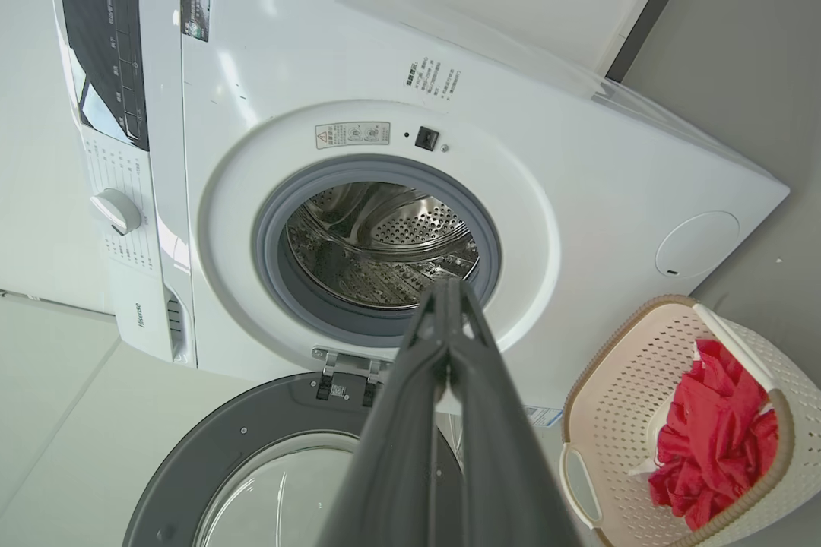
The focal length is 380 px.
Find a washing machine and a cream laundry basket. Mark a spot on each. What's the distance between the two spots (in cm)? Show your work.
Washing machine: at (348, 150), depth ≈ 42.2 cm
Cream laundry basket: at (625, 386), depth ≈ 57.3 cm
Gap in the image plane ≈ 49.8 cm
Depth gap = 57.3 - 42.2 = 15.1 cm
Distance = √(gap in the image plane² + depth gap²) = √(49.8² + 15.1²) = 52.0 cm
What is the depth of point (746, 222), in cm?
48.3
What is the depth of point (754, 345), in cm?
37.5
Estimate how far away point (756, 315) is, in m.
0.49
